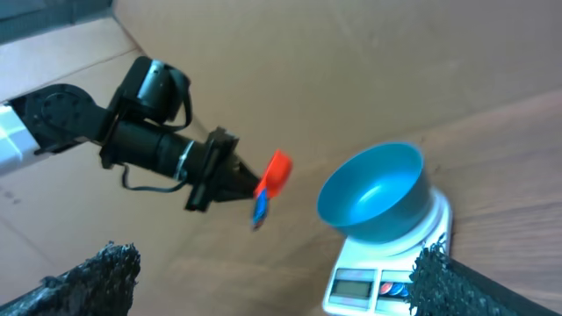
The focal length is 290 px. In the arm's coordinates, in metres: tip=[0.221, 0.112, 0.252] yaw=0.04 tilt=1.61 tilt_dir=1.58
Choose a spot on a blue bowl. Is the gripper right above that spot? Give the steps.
Blue bowl: pixel (375, 197)
Going straight down, the gripper lands: below the image
Error right in the image: about 0.029 m
Error up in the image: about 0.331 m
Image right, in the arm's axes = (cos(yaw), sin(yaw)) = (cos(0.04), sin(0.04)) = (0.999, 0.040)
Image up, in the arm's axes = (-sin(yaw), cos(yaw)) = (-0.040, 0.999)
Move = error right * image right + error up * image up = 0.029 * (0.999, 0.040) + 0.331 * (-0.040, 0.999) = (0.016, 0.332) m
Goal = tip + move = (0.221, 0.112) + (0.016, 0.332) = (0.237, 0.444) m
Distance to move = sqrt(0.016^2 + 0.332^2) = 0.332 m
Lined up (within 0.02 m)? 0.332 >= 0.02, so no
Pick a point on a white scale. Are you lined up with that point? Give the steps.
White scale: pixel (373, 264)
Going straight down, the gripper lands: below the image
Error right in the image: about -0.020 m
Error up in the image: about 0.229 m
Image right, in the arm's axes = (cos(yaw), sin(yaw)) = (cos(0.04), sin(0.04)) = (0.999, 0.040)
Image up, in the arm's axes = (-sin(yaw), cos(yaw)) = (-0.040, 0.999)
Move = error right * image right + error up * image up = -0.020 * (0.999, 0.040) + 0.229 * (-0.040, 0.999) = (-0.029, 0.228) m
Goal = tip + move = (0.221, 0.112) + (-0.029, 0.228) = (0.192, 0.340) m
Distance to move = sqrt((-0.029)^2 + 0.228^2) = 0.230 m
Lined up (within 0.02 m)? 0.230 >= 0.02, so no
